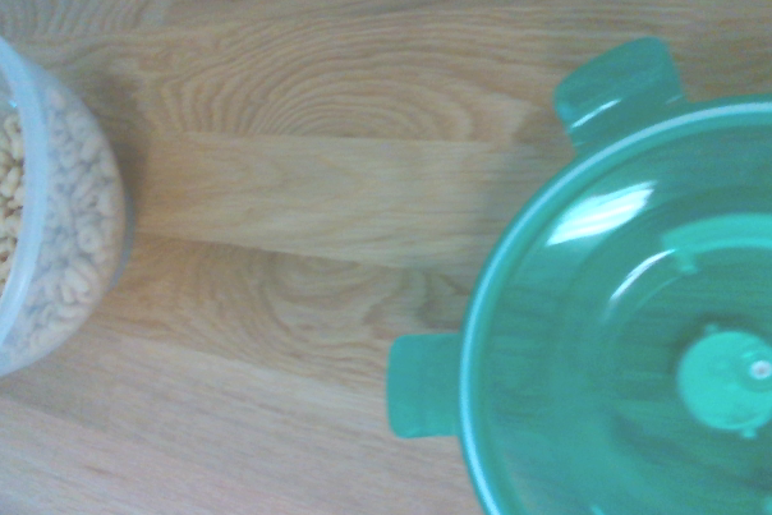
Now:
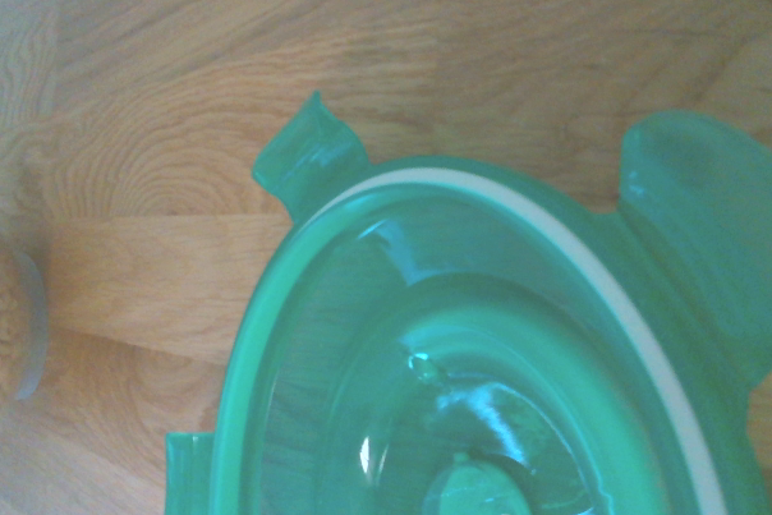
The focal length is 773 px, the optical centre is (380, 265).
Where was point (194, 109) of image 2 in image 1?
[387, 46]
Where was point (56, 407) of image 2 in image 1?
[139, 310]
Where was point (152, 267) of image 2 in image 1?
[310, 182]
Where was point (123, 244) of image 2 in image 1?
[267, 159]
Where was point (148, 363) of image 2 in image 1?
[296, 267]
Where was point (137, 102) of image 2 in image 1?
[302, 32]
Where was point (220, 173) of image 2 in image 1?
[417, 104]
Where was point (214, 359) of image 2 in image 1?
[391, 264]
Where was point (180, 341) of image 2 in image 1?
[345, 248]
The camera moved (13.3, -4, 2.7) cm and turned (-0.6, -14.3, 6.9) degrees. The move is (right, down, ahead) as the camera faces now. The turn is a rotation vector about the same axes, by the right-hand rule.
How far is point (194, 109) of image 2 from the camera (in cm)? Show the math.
Match in image 1: (387, 46)
Lens distortion: small
Without the rotation = (387, 46) rotated by (0.6, 14.3, -6.9) degrees = (556, 19)
Parallax in x = 556 - 194 = 362 px
Pixels from centre = 556 - 380 = 176 px
Depth = (focal length * move right - pixels from centre * move ahead) / parallax = (773 * 13.3 - 176 * 2.7) / 362 = (10280.9 - 475.2) / 362 = 9805.7 / 362 = 27.1 cm
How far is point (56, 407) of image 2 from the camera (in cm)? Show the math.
Match in image 1: (139, 310)
Lens distortion: small
Without the rotation = (139, 310) rotated by (0.6, 14.3, -6.9) degrees = (345, 316)
Parallax in x = 345 - 56 = 289 px
Pixels from centre = 345 - 380 = -35 px
Depth = (focal length * move right - pixels from centre * move ahead) / parallax = (773 * 13.3 - (-35) * 2.7) / 289 = (10280.9 - (-94.5)) / 289 = 10375.4 / 289 = 35.9 cm
